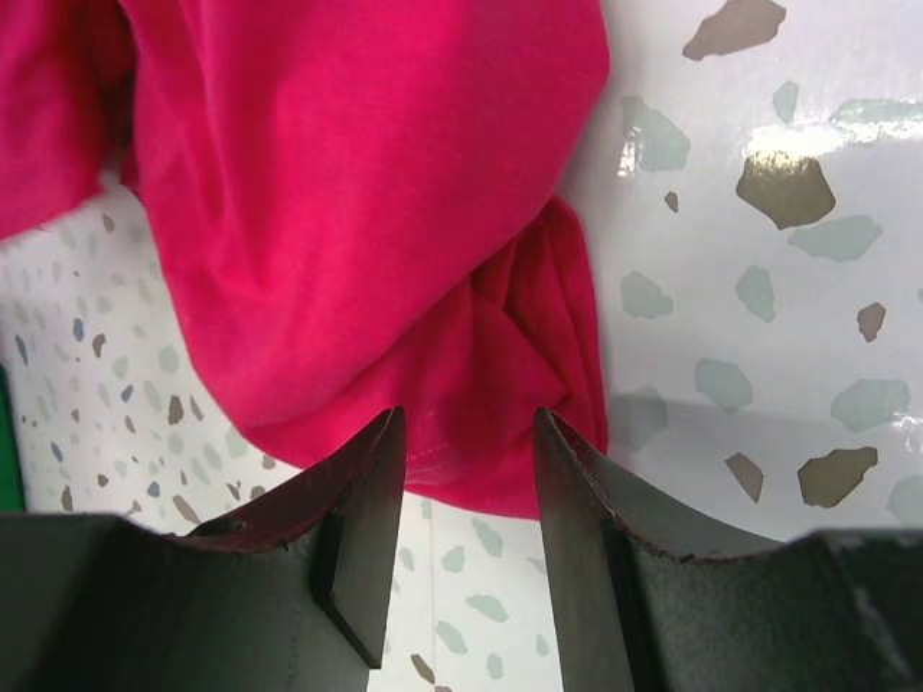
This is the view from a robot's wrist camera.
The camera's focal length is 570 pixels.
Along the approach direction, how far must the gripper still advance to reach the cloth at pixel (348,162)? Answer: about 3.3 centimetres
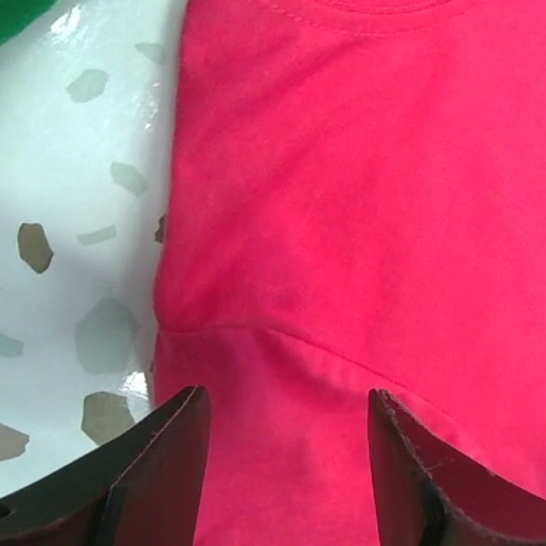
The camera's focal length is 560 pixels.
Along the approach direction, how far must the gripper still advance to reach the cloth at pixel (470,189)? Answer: about 9.1 centimetres
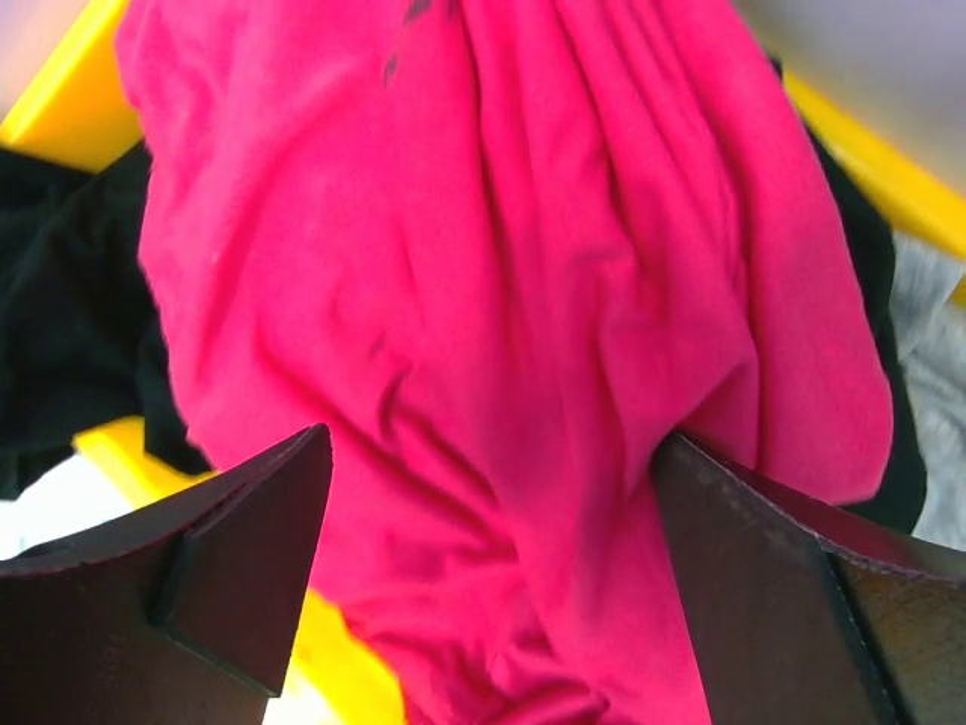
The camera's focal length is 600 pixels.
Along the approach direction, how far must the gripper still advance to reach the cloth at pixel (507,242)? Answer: about 3.4 centimetres
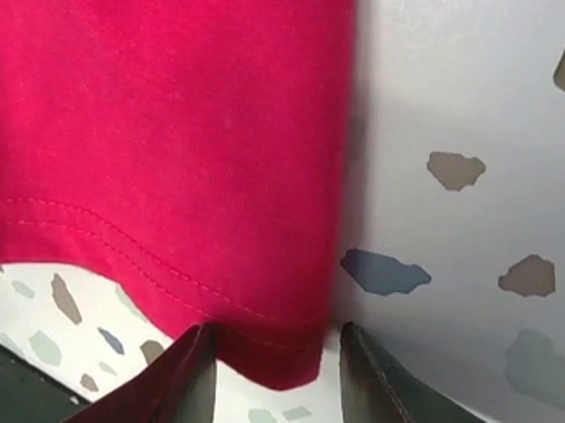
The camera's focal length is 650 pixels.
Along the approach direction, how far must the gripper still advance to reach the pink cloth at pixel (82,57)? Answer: about 4.2 centimetres
